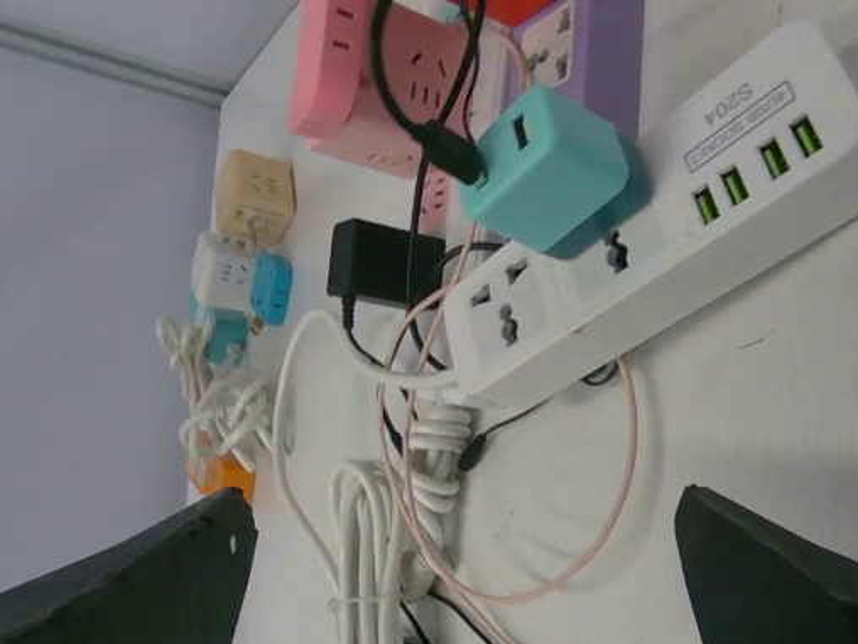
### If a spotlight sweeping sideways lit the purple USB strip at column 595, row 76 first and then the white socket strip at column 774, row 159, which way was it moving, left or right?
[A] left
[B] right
B

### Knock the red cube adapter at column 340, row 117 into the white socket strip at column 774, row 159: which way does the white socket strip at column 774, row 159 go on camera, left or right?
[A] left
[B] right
B

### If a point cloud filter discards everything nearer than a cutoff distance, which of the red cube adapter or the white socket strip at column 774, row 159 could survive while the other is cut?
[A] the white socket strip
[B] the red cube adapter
B

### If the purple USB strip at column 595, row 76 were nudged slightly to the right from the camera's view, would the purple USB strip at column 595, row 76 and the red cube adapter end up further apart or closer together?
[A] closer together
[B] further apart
B

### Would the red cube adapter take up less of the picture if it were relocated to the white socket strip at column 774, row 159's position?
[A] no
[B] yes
A

